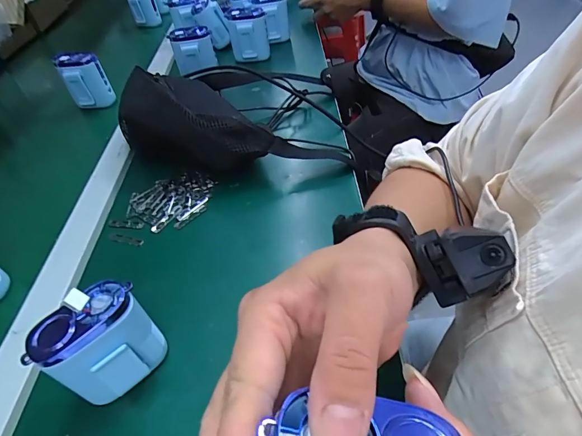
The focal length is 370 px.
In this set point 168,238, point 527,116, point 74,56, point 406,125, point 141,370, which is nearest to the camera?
point 527,116

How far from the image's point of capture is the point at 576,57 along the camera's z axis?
201 millimetres

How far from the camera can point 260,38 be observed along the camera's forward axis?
2.262 feet

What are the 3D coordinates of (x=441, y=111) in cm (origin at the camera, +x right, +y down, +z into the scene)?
(32.7, -23.1, 79.7)

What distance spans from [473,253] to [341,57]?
2.284 m

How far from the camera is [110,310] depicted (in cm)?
24.7

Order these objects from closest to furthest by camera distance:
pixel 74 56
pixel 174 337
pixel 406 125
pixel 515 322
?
pixel 515 322 → pixel 174 337 → pixel 74 56 → pixel 406 125

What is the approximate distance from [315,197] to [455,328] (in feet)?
0.800

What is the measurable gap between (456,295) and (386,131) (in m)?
0.666

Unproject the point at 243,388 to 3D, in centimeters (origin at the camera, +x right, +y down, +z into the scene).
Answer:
(-1.7, 5.9, 12.7)

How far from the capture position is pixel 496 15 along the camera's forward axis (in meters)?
0.642

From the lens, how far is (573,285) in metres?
0.157

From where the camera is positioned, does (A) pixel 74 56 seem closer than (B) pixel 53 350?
No

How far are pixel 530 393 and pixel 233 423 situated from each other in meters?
0.136

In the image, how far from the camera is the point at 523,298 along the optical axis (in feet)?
0.579

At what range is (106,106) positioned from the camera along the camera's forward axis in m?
0.639

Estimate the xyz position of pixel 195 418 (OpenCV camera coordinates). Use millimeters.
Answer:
(-70, 147, 269)

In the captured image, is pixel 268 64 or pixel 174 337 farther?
pixel 268 64

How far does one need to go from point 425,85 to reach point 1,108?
94.1 centimetres

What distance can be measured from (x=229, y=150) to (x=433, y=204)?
22.9 centimetres

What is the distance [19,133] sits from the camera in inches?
33.78

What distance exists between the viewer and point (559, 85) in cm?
20.5
